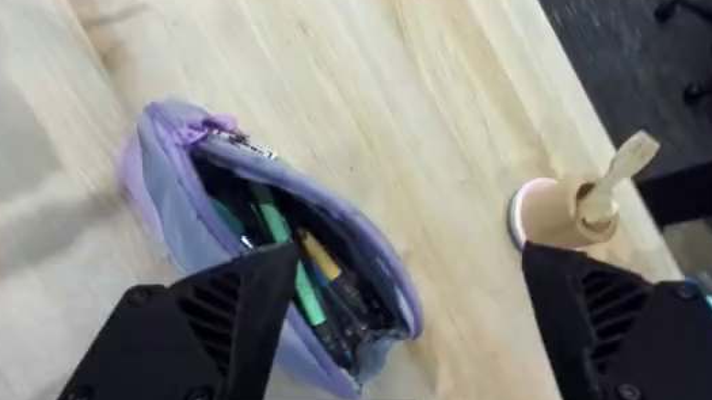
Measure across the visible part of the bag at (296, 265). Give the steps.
Physical span ≈ 20.6 cm
Edges: (141, 115), (386, 352)
Span in the image = √((386 - 141)² + (352 - 115)²) = 341 px
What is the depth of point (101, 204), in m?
0.319
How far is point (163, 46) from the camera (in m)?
0.353
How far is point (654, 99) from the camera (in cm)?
184.4
